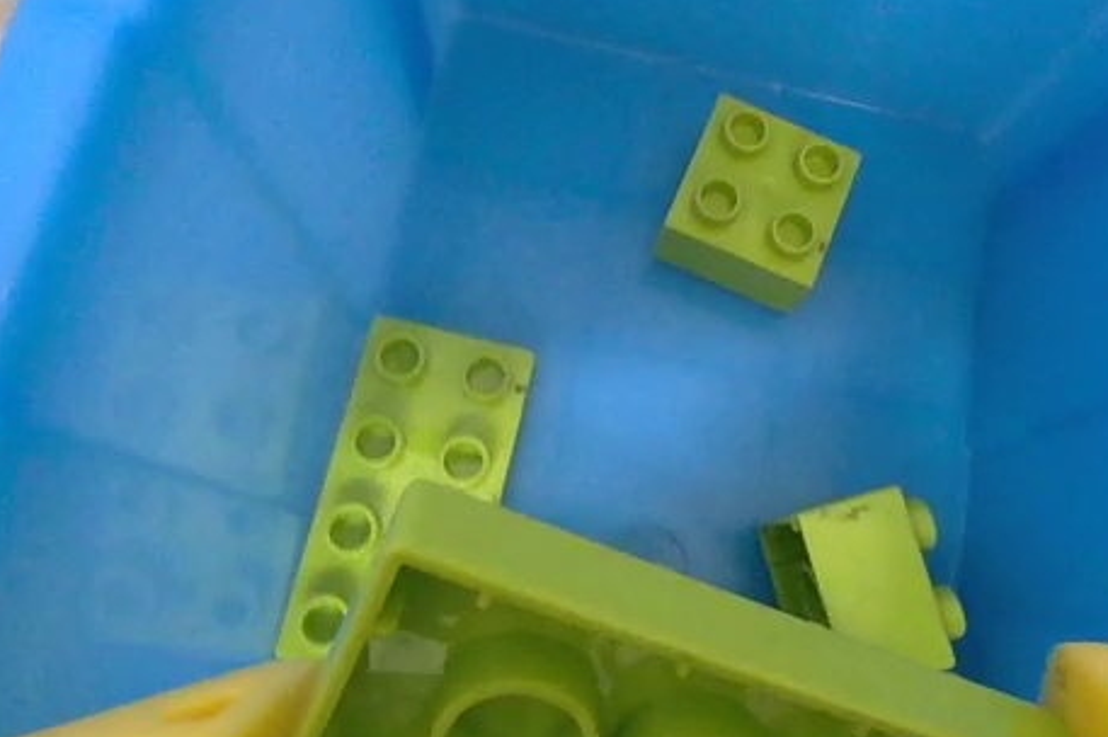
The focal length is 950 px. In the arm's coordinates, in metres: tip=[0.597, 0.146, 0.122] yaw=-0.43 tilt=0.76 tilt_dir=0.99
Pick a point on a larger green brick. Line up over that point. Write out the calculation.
Larger green brick: pixel (677, 730)
Where the gripper would land: (690, 698)
Gap right in the image ≈ -0.003 m
Gap up in the image ≈ -0.001 m
Image right, in the arm's axes = (cos(yaw), sin(yaw)) = (cos(-0.43), sin(-0.43)) = (0.909, -0.417)
Image up, in the arm's axes = (-sin(yaw), cos(yaw)) = (0.417, 0.909)
Move = gap right × image right + gap up × image up = -0.003 × (0.909, -0.417) + (-0.001) × (0.417, 0.909) = (-0.003, 0.000) m
Target = tip + move = (0.597, 0.146) + (-0.003, 0.000) = (0.594, 0.146) m
Distance to move = √((-0.003)² + 0.000²) = 0.003 m
Lined up to begin with (within 0.02 m)? 0.003 < 0.02, so yes
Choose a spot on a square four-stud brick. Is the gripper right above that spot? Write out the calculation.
Square four-stud brick: pixel (755, 200)
Where the gripper would land: (690, 698)
Gap right in the image ≈ 0.025 m
Gap up in the image ≈ 0.089 m
Image right, in the arm's axes = (cos(yaw), sin(yaw)) = (cos(-0.43), sin(-0.43)) = (0.909, -0.417)
Image up, in the arm's axes = (-sin(yaw), cos(yaw)) = (0.417, 0.909)
Move = gap right × image right + gap up × image up = 0.025 × (0.909, -0.417) + 0.089 × (0.417, 0.909) = (0.060, 0.070) m
Target = tip + move = (0.597, 0.146) + (0.060, 0.070) = (0.657, 0.216) m
Distance to move = √(0.060² + 0.070²) = 0.092 m
Lined up (within 0.02 m)? 0.092 ≥ 0.02, so no
